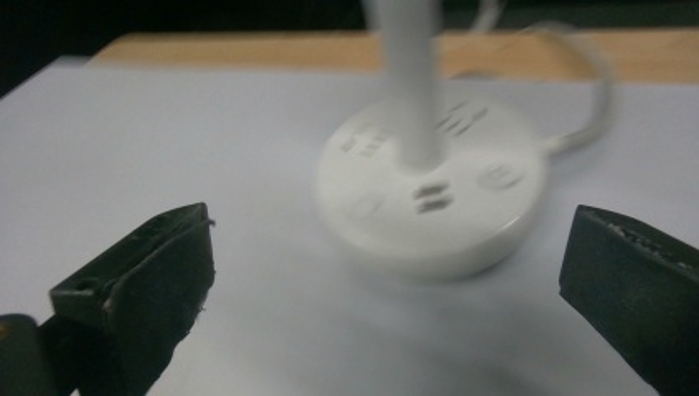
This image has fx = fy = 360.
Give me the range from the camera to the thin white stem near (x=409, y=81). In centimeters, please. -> 14.1cm
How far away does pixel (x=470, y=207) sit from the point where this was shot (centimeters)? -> 15.9cm
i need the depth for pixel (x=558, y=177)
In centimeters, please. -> 19.4cm
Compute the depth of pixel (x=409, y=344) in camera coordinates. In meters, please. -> 0.158m
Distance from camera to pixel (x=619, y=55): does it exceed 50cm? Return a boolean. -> False
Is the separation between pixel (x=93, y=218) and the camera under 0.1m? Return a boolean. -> False
